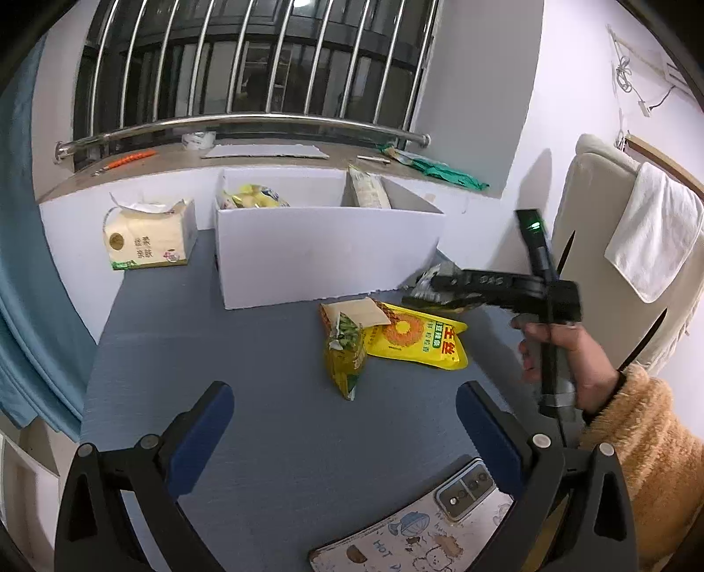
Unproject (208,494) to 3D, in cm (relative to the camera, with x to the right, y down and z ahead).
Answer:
(-9.7, 13.3, 13.7)

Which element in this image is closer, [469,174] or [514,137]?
[514,137]

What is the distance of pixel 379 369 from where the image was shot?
0.26 meters

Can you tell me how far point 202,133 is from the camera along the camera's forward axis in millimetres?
523

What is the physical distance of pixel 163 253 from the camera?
0.31 metres

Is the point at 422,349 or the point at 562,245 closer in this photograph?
the point at 422,349

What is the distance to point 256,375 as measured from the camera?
0.23 meters

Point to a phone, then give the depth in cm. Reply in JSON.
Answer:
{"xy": [466, 492], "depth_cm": 15.9}

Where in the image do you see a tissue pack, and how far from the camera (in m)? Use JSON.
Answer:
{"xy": [149, 238], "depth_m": 0.290}

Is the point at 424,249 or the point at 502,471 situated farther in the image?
the point at 424,249

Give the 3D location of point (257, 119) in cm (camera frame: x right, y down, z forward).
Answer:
(-27.8, -57.3, 66.4)

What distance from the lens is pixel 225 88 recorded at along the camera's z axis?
0.58 meters

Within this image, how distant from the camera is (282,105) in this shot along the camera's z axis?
694 mm

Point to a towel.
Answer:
(656,238)

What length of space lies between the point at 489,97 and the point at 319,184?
0.68 m

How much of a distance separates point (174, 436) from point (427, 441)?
202 mm

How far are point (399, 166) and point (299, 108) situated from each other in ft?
1.36

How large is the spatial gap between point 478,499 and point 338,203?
47.5 cm

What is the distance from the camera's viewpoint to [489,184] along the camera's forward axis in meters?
0.68

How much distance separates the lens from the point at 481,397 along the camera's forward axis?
88mm
